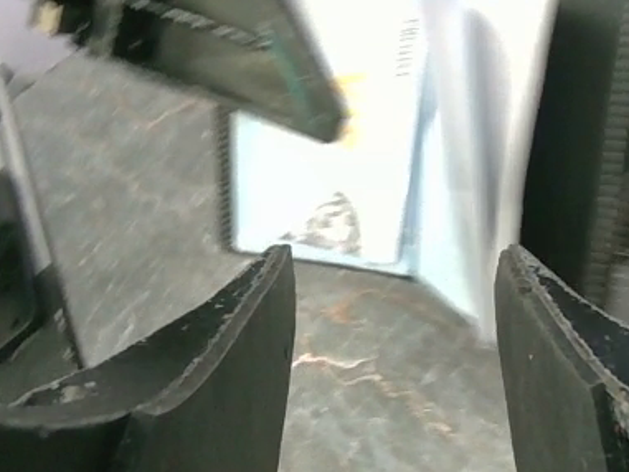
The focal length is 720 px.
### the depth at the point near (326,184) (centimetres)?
roughly 24.6 centimetres

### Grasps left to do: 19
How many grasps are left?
There are 19 grasps left.

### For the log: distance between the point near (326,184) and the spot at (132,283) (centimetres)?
roughly 24.6 centimetres

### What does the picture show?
It shows a gripper's dark fingers over a grey marbled surface, with a pale printed item and some blurry dark objects beyond.

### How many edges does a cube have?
Twelve edges

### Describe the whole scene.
Two dark gripper fingers reach in from the bottom of the view, above a grey, marbled surface with pale and rusty veins. Beyond them is a bright, pale, flat item with a printed picture on it, next to a whitish upright sheet. Other dark objects, some of them blurry, sit around the edges.

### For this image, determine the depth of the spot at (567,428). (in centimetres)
roughly 8.3 centimetres

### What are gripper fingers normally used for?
Grasping and holding objects

